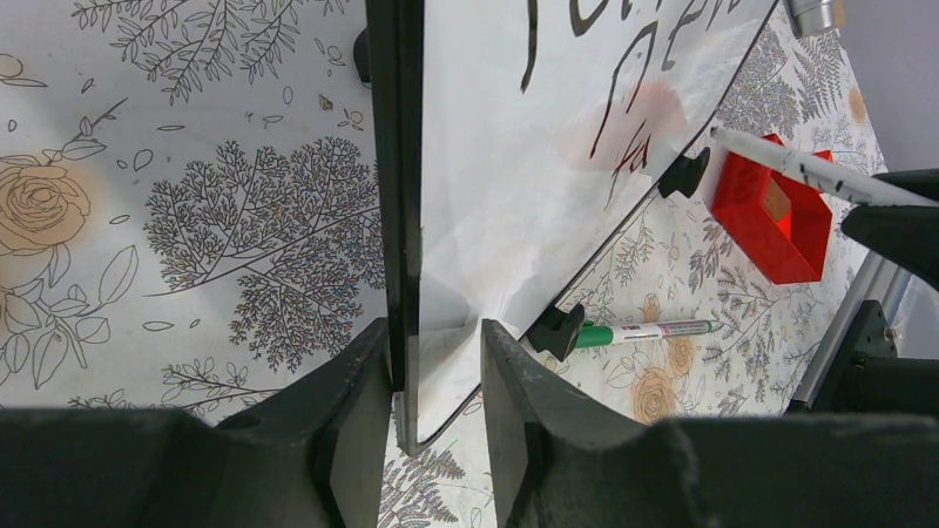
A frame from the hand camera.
Is the horizontal gap from the red block @ (784, 244) to the right edge bigger than half the image width?
(a) no
(b) yes
Answer:
a
Which way should the wrist camera pan, left or right, to push the red block @ (784, 244) out of the image soonest?
(a) right
(b) left
Answer:
b
